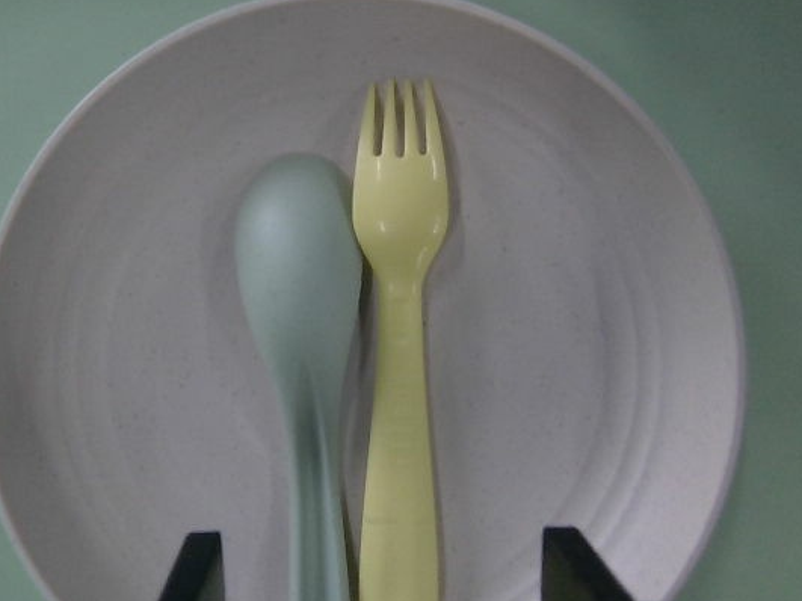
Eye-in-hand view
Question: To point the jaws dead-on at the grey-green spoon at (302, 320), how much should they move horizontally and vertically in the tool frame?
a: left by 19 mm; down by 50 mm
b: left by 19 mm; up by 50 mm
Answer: b

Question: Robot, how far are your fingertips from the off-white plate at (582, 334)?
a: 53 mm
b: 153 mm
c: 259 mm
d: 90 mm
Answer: d

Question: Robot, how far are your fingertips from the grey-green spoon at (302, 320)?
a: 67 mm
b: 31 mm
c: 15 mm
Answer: a

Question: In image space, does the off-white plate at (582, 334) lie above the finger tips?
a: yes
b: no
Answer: a

